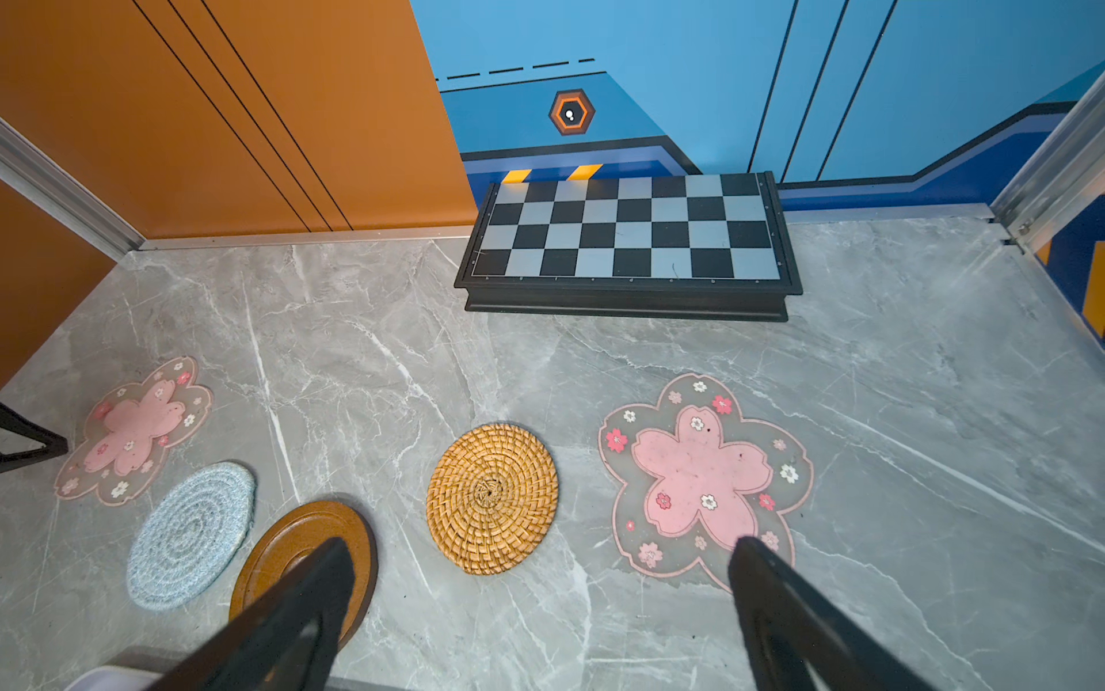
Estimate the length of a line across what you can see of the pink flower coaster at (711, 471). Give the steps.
True size: about 14.2 cm
Opposite edges: (682, 573), (720, 382)
Size in the image = sqrt((720 - 682)^2 + (573 - 382)^2) = 195 px
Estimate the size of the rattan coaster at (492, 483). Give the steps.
True size: about 10.4 cm
Opposite edges: (446, 452), (537, 543)
Size in the image = sqrt((537 - 446)^2 + (543 - 452)^2) = 129 px
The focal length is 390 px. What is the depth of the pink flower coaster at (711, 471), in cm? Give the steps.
Distance = focal length * true size / size in the image = 390 * 14.2 / 195 = 28.4 cm
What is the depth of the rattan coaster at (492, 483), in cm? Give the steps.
Distance = focal length * true size / size in the image = 390 * 10.4 / 129 = 31.4 cm
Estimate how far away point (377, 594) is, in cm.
28.9
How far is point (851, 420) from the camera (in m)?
0.299
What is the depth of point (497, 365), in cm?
38.0
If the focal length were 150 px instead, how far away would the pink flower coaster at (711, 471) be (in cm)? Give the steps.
Distance = focal length * true size / size in the image = 150 * 14.2 / 195 = 10.9 cm
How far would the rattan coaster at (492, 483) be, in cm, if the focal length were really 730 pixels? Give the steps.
Distance = focal length * true size / size in the image = 730 * 10.4 / 129 = 58.9 cm
